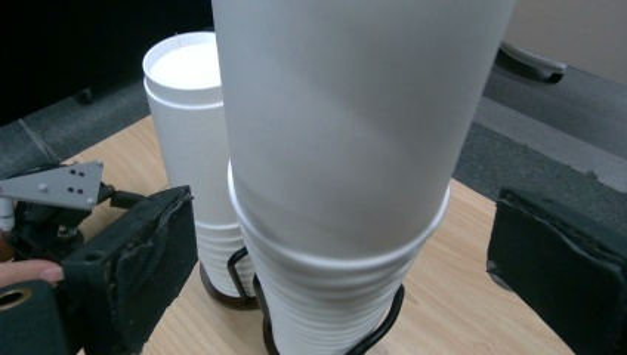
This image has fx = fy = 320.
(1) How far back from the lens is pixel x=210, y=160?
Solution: 0.19 m
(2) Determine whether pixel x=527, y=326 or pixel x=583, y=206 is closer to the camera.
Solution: pixel x=527, y=326
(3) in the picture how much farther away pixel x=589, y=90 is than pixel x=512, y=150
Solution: 0.27 m
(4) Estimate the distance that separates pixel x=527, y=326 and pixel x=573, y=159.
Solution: 1.38 m
